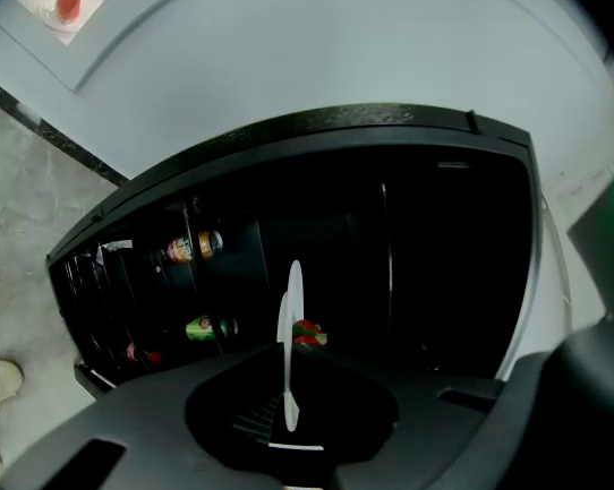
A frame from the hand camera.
1. Give an estimate of the distance between the surface at (296, 115) and the surface at (172, 171).
[A] 0.109 m [B] 0.156 m
[A] 0.109 m
2. Tell me the distance from the camera to the surface at (150, 361).
[A] 0.241 m [B] 0.114 m
[A] 0.241 m
3. The surface at (172, 258) is how far from the camera?
[A] 0.445 m [B] 0.311 m
[B] 0.311 m
4. For this image, determine the depth of the surface at (296, 115).
[A] 0.106 m [B] 0.221 m [C] 0.153 m [D] 0.319 m
[A] 0.106 m
